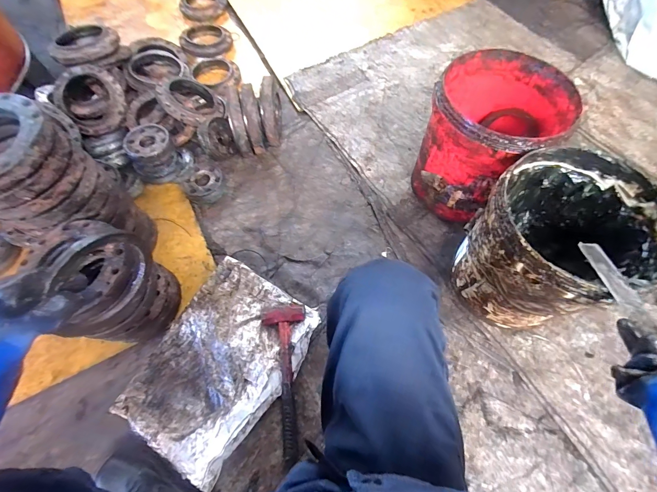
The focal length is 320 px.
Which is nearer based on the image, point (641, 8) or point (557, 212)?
point (557, 212)

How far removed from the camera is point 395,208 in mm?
939

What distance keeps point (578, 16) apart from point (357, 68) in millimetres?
976

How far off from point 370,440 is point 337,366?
3.14 inches

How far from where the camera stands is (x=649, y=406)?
0.38 m

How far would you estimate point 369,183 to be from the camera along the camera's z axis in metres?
0.98

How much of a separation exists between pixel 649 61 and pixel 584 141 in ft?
1.60

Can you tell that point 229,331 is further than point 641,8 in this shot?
No

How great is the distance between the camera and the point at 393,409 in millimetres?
332

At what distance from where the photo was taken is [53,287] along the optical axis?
14.76 inches

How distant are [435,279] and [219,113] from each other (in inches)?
32.43

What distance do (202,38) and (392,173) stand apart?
88.0cm

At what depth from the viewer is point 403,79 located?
1166 mm

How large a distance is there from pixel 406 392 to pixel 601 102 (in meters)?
1.34

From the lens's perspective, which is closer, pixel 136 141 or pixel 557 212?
pixel 557 212

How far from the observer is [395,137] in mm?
1048

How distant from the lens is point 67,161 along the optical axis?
58.8cm

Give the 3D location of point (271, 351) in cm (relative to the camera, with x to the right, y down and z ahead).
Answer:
(-13.5, 25.1, 76.7)

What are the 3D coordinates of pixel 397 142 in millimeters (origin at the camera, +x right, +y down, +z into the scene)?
(221, -332, 1038)

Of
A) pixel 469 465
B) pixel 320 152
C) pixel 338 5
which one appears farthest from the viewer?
pixel 338 5

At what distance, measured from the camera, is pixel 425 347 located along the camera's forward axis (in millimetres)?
339

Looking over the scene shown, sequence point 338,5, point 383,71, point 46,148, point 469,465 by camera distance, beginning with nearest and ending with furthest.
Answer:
1. point 46,148
2. point 469,465
3. point 383,71
4. point 338,5

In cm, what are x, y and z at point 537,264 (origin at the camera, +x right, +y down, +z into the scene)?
(34.5, 3.0, 53.3)
